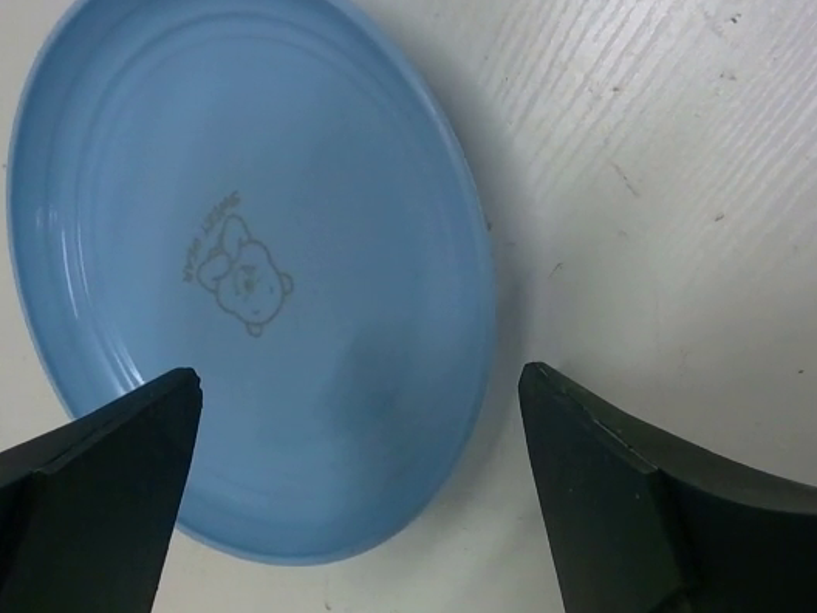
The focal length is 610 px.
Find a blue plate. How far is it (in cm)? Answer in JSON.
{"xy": [245, 208], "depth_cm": 21.0}
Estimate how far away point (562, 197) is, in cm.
16.3
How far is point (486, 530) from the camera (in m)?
0.199
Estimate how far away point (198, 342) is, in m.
0.234
